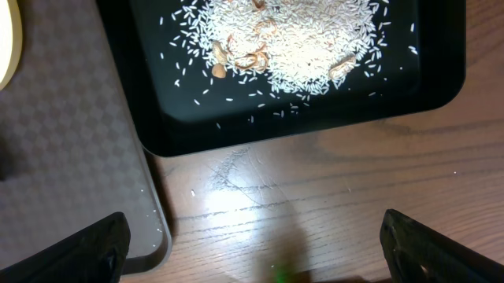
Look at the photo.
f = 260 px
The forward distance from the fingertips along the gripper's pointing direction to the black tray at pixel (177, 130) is 17 cm.
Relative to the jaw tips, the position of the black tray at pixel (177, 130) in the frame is higher.
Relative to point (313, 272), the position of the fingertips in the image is higher.
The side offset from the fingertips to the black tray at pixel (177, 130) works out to 7 cm to the left.
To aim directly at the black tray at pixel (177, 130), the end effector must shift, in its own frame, down.
